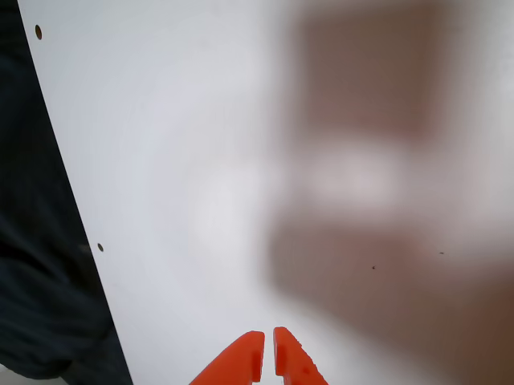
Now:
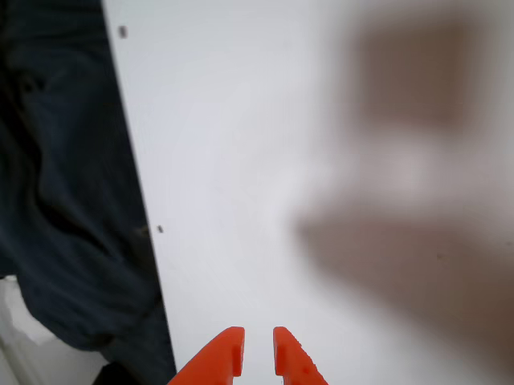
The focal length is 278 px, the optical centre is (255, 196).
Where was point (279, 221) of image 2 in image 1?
[221, 234]
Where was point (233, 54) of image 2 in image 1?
[154, 55]
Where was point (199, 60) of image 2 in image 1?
[119, 61]
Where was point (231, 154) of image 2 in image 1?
[165, 164]
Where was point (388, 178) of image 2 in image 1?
[322, 185]
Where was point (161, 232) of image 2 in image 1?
[102, 250]
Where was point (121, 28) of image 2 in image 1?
[37, 28]
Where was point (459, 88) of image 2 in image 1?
[383, 89]
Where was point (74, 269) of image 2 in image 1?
[15, 295]
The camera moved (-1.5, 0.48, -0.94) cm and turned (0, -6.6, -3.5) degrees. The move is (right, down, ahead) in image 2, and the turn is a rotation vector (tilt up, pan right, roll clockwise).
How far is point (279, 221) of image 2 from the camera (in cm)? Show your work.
Match in image 1: (221, 234)
Lens distortion: small
With the camera's turn undone = (221, 234) rotated by (0, 6.6, 3.5) degrees = (251, 233)
Parallax in x = 251 - 279 = -28 px
Pixels from centre = 251 - 255 = -4 px
Depth = (focal length * move right - pixels from centre * move ahead) / parallax = (278 * (-1.5) - (-4) * (-0.94)) / (-28) = (-417 - 3.76) / (-28) = -420.76 / (-28) = 15.0 cm
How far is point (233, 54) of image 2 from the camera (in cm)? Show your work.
Match in image 1: (154, 55)
Lens distortion: small
With the camera's turn undone = (154, 55) rotated by (0, 6.6, 3.5) degrees = (197, 55)
Parallax in x = 197 - 233 = -36 px
Pixels from centre = 197 - 255 = -58 px
Depth = (focal length * move right - pixels from centre * move ahead) / parallax = (278 * (-1.5) - (-58) * (-0.94)) / (-36) = (-417 - 54.52) / (-36) = -471.52 / (-36) = 13.1 cm
